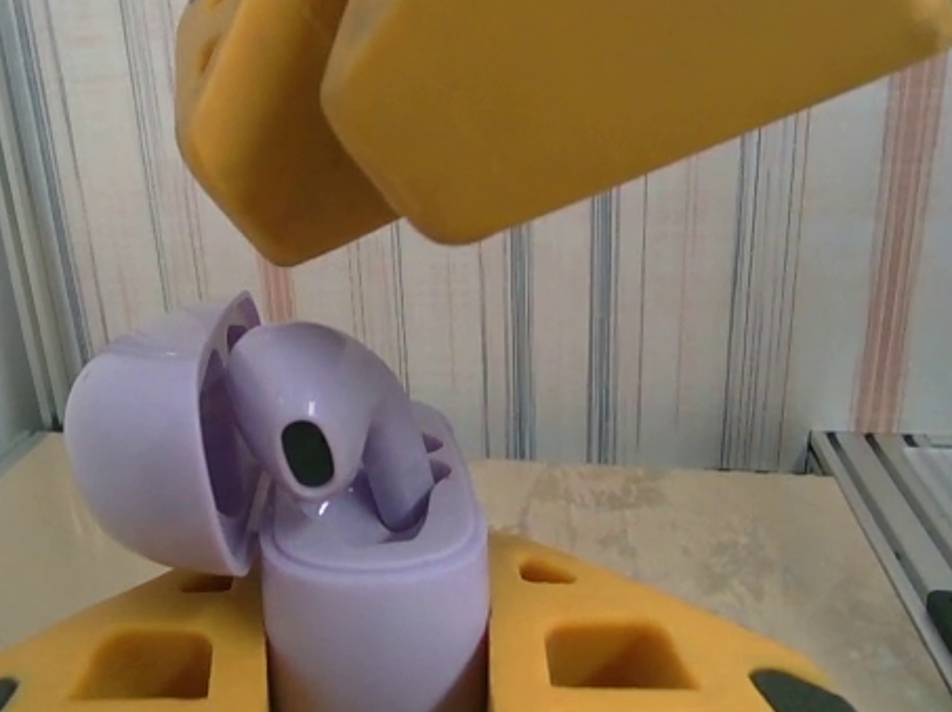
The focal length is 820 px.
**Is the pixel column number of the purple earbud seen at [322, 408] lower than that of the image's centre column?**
yes

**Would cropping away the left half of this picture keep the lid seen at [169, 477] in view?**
no

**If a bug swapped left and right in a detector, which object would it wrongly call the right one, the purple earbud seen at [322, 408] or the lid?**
the lid

